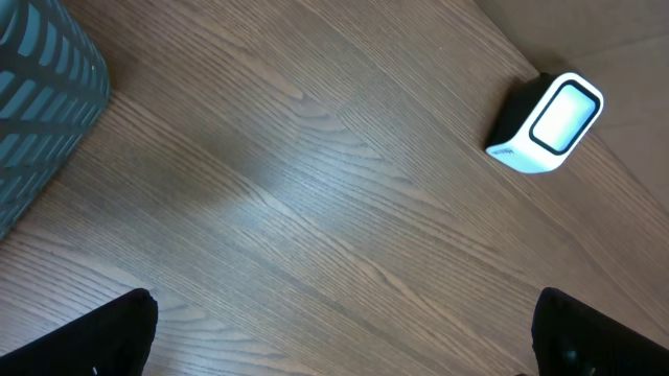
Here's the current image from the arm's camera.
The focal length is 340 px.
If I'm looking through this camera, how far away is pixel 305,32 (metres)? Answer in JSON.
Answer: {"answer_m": 0.408}
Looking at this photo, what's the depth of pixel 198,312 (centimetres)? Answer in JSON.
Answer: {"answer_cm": 40.4}
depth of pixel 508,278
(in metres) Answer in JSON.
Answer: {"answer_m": 0.532}
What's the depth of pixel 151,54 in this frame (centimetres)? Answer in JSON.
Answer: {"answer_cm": 36.4}
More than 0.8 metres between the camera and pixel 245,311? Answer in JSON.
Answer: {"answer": false}
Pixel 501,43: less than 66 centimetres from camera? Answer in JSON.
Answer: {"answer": true}
